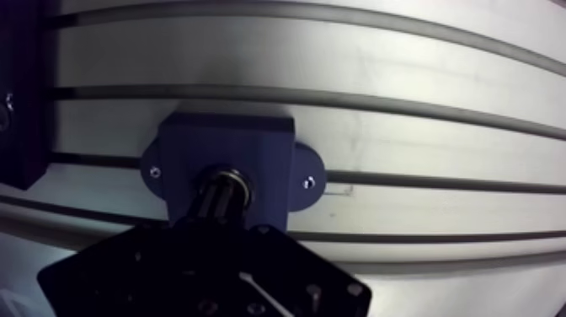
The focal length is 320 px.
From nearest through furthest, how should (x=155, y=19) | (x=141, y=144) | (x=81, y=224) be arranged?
(x=155, y=19) < (x=141, y=144) < (x=81, y=224)

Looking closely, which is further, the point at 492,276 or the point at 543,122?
the point at 492,276

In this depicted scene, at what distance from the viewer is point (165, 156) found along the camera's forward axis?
17.4 centimetres

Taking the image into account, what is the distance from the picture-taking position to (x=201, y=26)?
0.543ft

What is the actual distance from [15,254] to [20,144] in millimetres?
159

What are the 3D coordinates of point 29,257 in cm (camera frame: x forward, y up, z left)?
(24.0, -9.0, 24.9)

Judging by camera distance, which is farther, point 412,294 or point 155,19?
point 412,294

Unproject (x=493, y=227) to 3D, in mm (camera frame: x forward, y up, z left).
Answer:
(223, -50, -179)

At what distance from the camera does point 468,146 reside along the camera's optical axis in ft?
0.633

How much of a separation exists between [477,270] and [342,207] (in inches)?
5.81

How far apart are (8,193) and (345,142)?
0.299m

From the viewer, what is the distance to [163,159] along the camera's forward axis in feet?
0.574

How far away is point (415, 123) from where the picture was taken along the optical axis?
0.616ft

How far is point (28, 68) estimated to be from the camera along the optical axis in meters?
0.158

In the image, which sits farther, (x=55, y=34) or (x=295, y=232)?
(x=295, y=232)

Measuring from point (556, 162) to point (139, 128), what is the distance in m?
0.321

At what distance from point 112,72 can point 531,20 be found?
278 millimetres

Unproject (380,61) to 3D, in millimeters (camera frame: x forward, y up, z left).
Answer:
(172, 60, -58)

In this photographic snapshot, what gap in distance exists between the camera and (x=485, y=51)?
16.6 cm

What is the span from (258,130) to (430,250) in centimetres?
17.2

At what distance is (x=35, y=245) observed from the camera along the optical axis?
0.232 meters

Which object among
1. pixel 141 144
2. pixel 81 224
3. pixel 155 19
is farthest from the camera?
pixel 81 224

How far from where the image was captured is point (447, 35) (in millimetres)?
167
